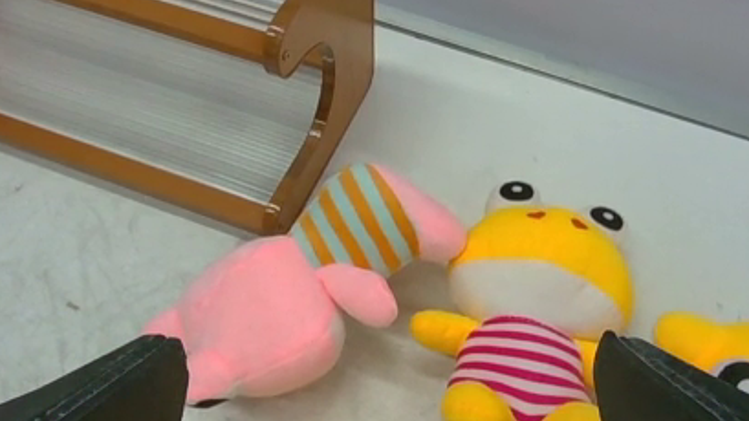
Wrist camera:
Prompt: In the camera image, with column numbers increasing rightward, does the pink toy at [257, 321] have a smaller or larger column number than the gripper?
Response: smaller

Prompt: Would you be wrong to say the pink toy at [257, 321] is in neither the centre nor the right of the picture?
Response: no

